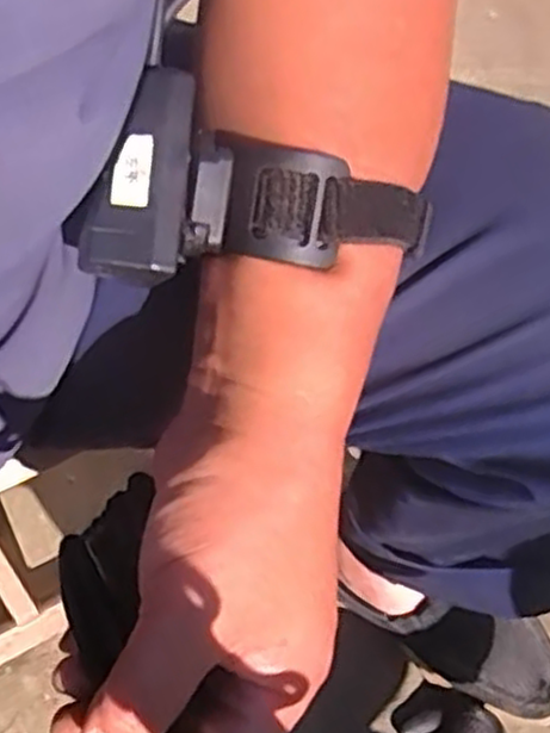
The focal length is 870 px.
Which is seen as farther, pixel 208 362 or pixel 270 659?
pixel 208 362

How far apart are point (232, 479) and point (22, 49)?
0.423 ft

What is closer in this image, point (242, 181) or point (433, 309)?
point (242, 181)

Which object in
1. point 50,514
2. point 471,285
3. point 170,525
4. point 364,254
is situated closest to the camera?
point 170,525

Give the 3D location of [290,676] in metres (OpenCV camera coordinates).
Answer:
(0.005, 0.096, 0.266)

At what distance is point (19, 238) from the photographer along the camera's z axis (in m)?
0.265

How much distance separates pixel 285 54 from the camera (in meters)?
0.298

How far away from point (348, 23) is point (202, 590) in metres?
0.194

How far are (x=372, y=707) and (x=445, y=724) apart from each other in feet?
0.196

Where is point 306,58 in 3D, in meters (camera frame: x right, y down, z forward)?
(0.010, -0.103, 0.297)

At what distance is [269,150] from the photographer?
29.2 cm

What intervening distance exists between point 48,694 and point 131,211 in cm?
52.1

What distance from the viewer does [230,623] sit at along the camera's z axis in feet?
0.812

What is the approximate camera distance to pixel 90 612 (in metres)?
0.302

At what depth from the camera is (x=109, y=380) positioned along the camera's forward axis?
1.454ft

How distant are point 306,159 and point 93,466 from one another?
0.531m

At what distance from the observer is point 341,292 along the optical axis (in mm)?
286

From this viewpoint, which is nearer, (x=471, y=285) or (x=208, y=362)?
(x=208, y=362)

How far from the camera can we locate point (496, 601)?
1.924 feet

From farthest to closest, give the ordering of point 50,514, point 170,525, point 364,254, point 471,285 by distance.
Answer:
1. point 50,514
2. point 471,285
3. point 364,254
4. point 170,525

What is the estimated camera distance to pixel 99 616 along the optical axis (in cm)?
30.0

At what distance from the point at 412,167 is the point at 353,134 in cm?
2.9

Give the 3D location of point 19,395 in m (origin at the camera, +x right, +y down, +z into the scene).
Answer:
(-0.097, 0.011, 0.329)
